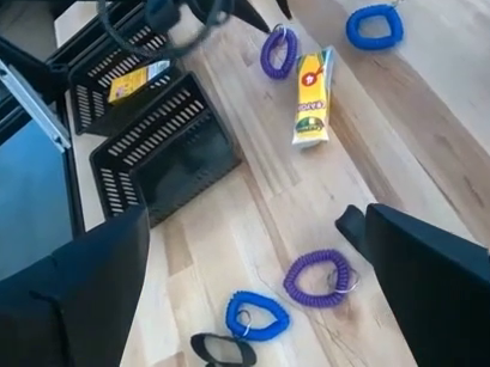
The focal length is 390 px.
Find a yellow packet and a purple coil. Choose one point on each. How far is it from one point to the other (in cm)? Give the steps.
Yellow packet: pixel (314, 63), depth ~ 37.1 cm
Purple coil: pixel (320, 301), depth ~ 30.8 cm
Difference in the image plane ~ 20.4 cm
Depth difference = 37.1 - 30.8 = 6.3 cm
Straight-line distance = sqrt(difference in the image plane**2 + depth difference**2) = sqrt(20.4**2 + 6.3**2) = 21.4 cm
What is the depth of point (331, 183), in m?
0.347
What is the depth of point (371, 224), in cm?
10.2
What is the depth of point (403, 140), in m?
0.328
